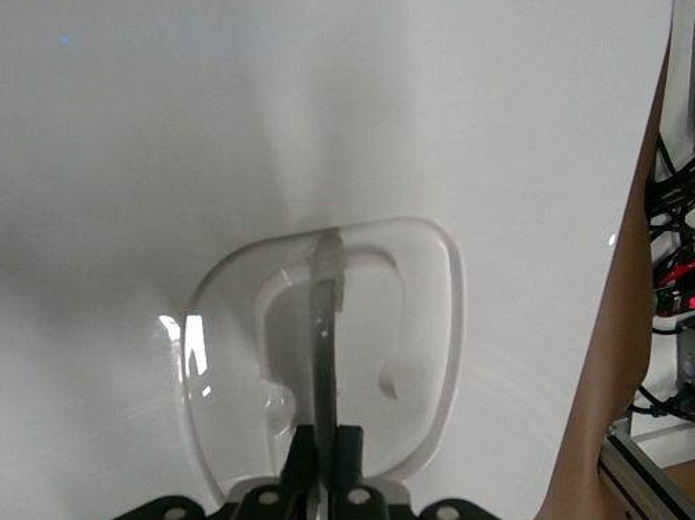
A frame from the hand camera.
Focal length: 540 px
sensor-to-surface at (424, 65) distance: 179 millimeters.
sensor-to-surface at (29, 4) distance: 147 millimeters.
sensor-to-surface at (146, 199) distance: 175 millimeters.
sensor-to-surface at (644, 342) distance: 532 millimeters.
